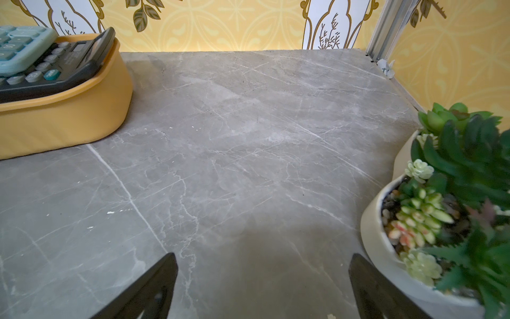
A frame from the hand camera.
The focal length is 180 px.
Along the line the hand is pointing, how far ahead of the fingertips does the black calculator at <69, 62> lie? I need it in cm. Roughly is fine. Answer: Something like 16 cm.
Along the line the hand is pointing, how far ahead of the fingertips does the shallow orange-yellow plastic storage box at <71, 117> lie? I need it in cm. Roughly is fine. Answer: Something like 12 cm.
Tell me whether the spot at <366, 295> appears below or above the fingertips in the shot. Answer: The spot at <366, 295> appears below the fingertips in the shot.
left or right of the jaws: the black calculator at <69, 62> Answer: Pretty sure it's left.
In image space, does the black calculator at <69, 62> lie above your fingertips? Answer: Yes.
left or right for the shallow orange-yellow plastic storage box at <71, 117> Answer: It's left for the shallow orange-yellow plastic storage box at <71, 117>.
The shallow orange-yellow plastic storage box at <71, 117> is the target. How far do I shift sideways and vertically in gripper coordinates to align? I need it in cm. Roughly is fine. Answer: To center the shallow orange-yellow plastic storage box at <71, 117> on the tool axis, the gripper moves 20 cm left and 4 cm up.
